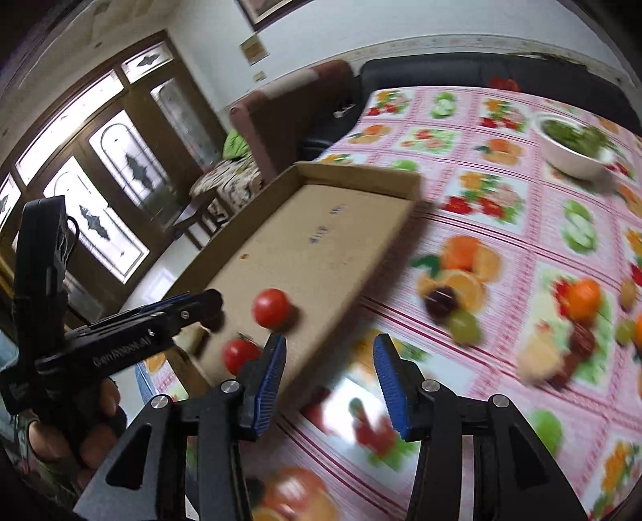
Query: Distance of pixel (125, 200) from the lens, in cm? No need to be exact.
Result: 202
Query: Distance of pixel (368, 384) from the lens, in cm? No need to be exact.
Result: 17
Query: Distance of pixel (383, 275) from the lens, in cm? No need to be exact.
Result: 22
Query: Distance of pixel (488, 288) from the lens, in cm? No need to be exact.
Result: 17
Query: Distance of pixel (496, 401) from the lens, in cm? No need to be exact.
Result: 6
Query: Distance of pixel (183, 102) from the lens, in cm? No need to be exact.
Result: 213
Query: depth from camera for pixel (145, 375)
Give it in cm. No need to be exact.
Result: 24
Query: Estimate the distance that separates pixel (368, 384) and pixel (383, 275). Give it in cm. No need to be exact.
Result: 10
